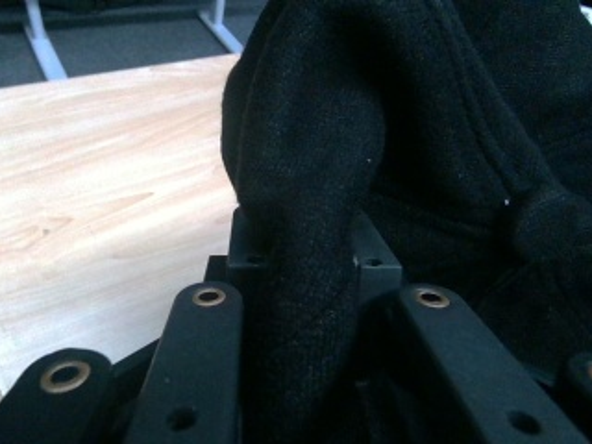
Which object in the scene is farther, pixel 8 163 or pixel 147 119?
pixel 147 119

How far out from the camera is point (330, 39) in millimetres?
87

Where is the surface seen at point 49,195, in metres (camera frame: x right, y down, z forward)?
(-0.209, -0.023, 0.321)

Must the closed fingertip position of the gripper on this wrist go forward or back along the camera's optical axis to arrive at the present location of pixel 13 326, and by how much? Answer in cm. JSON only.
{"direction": "forward", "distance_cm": 13.6}

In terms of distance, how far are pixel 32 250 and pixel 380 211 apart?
273mm

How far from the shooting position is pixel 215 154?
15.99 inches

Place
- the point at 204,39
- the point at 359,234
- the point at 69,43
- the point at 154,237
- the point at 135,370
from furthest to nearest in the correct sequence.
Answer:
the point at 204,39
the point at 69,43
the point at 154,237
the point at 359,234
the point at 135,370

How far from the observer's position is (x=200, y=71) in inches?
19.65

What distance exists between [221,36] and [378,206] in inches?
71.45

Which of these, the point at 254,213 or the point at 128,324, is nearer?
the point at 254,213

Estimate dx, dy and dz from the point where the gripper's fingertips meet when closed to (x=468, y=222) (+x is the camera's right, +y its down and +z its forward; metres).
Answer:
(0.051, -0.002, 0.012)

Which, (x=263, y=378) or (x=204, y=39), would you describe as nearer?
(x=263, y=378)

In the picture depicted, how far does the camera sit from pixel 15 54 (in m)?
1.38

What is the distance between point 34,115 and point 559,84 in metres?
0.42

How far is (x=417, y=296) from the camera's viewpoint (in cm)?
7.6

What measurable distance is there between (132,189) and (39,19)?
148.0 centimetres

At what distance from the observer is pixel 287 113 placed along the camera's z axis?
0.08 metres

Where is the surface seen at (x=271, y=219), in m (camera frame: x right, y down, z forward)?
(-0.005, -0.001, 0.082)

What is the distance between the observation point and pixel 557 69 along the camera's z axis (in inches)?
6.54

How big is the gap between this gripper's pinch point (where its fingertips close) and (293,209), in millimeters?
32

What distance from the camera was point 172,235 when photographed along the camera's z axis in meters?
0.33

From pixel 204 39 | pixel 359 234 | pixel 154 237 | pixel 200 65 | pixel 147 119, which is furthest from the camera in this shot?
pixel 204 39

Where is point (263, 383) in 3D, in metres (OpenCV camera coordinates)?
(-0.006, 0.029, 0.071)

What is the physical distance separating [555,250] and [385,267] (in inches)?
3.74

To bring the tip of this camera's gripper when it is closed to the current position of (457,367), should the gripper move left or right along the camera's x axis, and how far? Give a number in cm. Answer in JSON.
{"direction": "right", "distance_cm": 2.4}

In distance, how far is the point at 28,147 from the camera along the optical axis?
34.7cm

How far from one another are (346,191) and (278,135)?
0.02 metres
